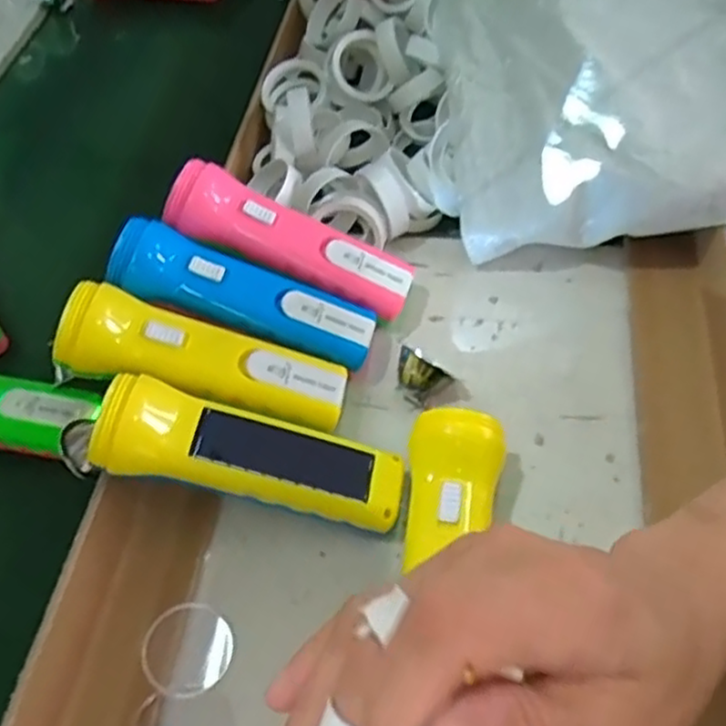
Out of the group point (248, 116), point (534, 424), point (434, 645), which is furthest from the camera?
point (248, 116)

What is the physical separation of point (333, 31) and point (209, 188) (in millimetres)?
243

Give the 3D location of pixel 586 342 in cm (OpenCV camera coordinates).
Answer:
(13.9, -1.3, 43.9)

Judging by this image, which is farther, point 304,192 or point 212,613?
point 304,192

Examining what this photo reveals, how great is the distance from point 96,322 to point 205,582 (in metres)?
0.15

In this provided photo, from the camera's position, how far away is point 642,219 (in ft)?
1.42

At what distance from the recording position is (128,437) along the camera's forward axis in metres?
0.34

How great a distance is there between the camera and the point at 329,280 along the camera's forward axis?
44.1cm

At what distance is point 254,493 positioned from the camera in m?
0.36

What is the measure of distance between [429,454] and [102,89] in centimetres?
71.2

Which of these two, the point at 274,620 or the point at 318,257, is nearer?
the point at 274,620

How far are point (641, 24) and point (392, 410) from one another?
0.28 metres

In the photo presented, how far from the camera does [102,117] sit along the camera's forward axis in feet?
2.82

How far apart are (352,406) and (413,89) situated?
290 mm

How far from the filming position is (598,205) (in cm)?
43.2

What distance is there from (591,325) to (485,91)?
168mm

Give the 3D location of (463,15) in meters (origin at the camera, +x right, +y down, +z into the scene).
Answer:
(0.070, -0.242, 0.484)

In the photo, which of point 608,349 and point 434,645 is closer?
point 434,645

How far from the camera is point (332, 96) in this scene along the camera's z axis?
55.2 cm

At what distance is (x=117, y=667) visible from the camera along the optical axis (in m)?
0.35

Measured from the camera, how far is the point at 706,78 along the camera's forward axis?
16.11 inches

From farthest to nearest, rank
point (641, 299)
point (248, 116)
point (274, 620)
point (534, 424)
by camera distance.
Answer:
1. point (248, 116)
2. point (641, 299)
3. point (534, 424)
4. point (274, 620)

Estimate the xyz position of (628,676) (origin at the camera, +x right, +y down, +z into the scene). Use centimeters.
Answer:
(6.5, 7.7, 17.6)
